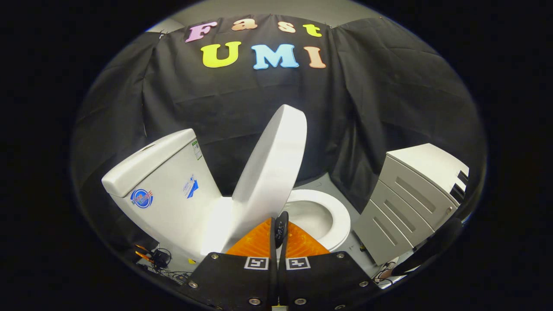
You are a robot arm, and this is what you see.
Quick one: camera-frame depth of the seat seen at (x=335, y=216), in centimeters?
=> Estimated at 37 cm.
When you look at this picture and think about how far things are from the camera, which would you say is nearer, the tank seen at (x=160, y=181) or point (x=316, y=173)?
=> the tank seen at (x=160, y=181)
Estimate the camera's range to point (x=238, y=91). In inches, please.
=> Close to 33 in.
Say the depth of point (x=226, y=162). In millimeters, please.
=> Around 1010 mm.
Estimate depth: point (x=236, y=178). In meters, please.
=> 1.09 m, roughly.
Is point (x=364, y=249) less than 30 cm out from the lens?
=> no
